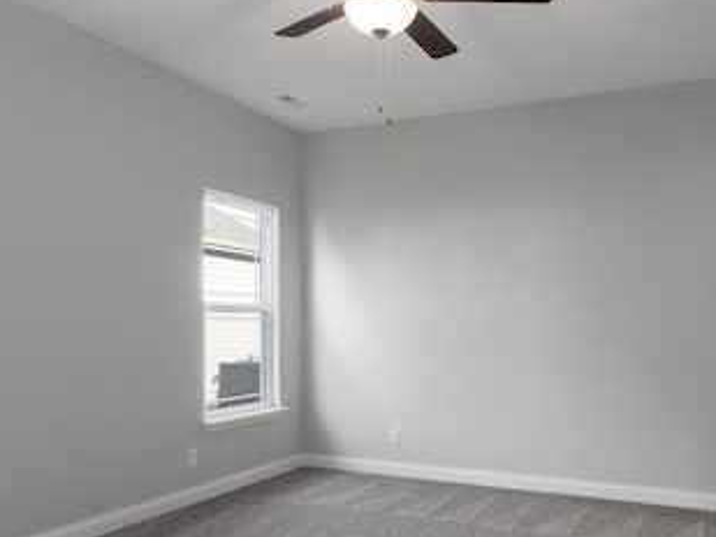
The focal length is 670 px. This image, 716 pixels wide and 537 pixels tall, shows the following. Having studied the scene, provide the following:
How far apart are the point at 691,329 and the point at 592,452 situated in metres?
1.05

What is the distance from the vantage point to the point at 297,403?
545 cm

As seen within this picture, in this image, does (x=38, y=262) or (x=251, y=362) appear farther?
(x=251, y=362)

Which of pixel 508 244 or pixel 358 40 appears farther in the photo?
pixel 508 244

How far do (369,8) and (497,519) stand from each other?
2960mm

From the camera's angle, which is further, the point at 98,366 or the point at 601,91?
the point at 601,91

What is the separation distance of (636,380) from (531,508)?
1102mm

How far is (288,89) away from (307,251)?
1425mm

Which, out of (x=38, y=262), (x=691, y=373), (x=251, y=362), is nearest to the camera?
(x=38, y=262)

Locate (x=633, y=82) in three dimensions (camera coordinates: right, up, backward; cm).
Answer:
(180, 119, -438)

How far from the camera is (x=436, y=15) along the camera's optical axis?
11.6 feet

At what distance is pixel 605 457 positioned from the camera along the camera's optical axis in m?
4.37

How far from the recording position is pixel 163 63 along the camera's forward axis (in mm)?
4274

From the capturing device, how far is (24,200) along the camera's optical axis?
3.44m

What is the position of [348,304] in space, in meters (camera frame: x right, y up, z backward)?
(-0.06, -0.31, -5.39)

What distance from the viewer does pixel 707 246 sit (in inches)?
166

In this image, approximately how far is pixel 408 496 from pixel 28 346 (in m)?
2.58

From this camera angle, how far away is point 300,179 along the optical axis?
5648mm

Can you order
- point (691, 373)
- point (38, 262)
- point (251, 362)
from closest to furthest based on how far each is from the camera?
point (38, 262)
point (691, 373)
point (251, 362)

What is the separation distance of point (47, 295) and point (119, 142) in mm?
1014

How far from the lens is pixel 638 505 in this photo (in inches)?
165

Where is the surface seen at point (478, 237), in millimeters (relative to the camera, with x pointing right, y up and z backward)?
(901, 212, -4932)

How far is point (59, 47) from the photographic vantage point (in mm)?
3684
